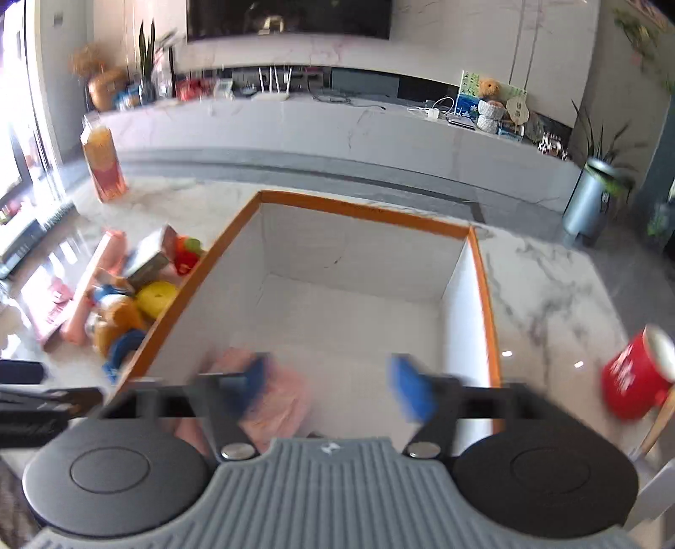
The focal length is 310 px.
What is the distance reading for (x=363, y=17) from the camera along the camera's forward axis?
3.852 feet

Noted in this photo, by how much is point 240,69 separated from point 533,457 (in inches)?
83.11

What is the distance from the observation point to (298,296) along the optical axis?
0.351 m

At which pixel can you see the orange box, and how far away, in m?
(363, 210), 0.289 m

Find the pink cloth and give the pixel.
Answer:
(278, 400)

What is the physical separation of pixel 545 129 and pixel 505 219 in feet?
2.394

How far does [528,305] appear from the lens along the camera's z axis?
367mm

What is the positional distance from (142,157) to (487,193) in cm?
209.1

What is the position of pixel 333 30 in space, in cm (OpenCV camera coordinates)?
(1.0, -133.2, 126.3)

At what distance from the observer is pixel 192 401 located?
78 mm

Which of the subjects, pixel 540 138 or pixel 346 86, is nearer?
pixel 540 138

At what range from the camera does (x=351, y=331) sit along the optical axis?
32.4 centimetres

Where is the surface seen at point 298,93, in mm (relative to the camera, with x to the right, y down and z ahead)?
(-189, -1092, 1564)

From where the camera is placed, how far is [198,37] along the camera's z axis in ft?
4.403

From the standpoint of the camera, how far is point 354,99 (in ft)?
5.020

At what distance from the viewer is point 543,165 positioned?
1332mm

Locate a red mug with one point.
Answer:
[633,376]

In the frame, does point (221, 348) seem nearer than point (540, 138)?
Yes

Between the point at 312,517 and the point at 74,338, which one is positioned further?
the point at 74,338

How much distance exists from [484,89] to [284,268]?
1628 mm
